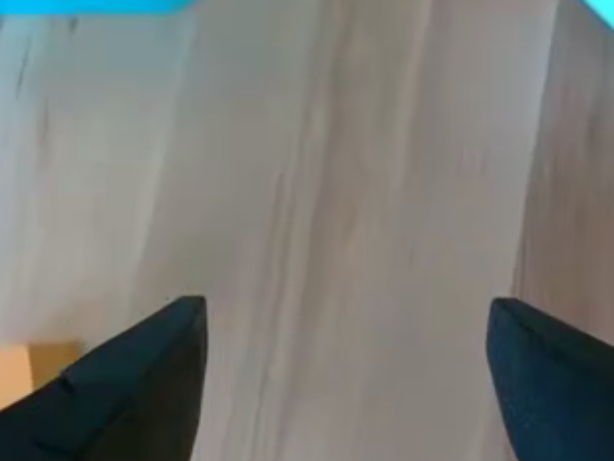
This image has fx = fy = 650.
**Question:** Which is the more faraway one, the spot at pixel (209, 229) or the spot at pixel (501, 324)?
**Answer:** spot at pixel (209, 229)

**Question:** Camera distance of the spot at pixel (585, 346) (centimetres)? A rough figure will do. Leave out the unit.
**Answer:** 9

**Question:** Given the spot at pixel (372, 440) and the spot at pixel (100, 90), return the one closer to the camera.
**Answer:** spot at pixel (372, 440)

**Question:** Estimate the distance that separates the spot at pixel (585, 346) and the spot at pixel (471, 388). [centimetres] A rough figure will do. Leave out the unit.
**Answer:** 14

